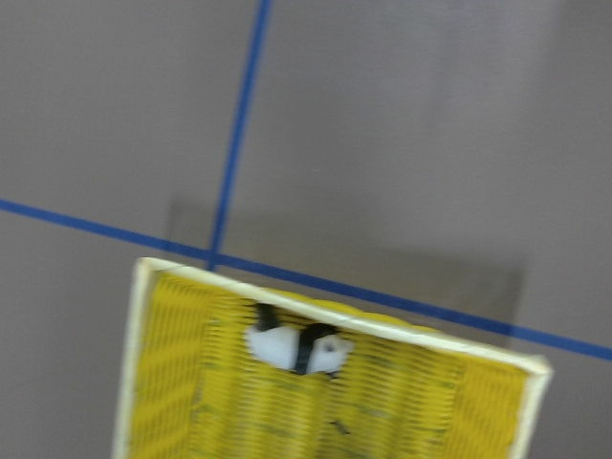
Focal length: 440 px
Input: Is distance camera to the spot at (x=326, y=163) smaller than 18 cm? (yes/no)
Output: no
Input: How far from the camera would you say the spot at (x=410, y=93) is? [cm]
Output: 33.5 cm
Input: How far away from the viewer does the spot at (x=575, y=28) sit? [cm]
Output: 30.6 cm
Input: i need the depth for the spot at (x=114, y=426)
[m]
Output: 0.444 m
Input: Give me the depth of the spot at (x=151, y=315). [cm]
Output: 32.5 cm
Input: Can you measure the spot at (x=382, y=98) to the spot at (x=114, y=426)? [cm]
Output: 40.5 cm
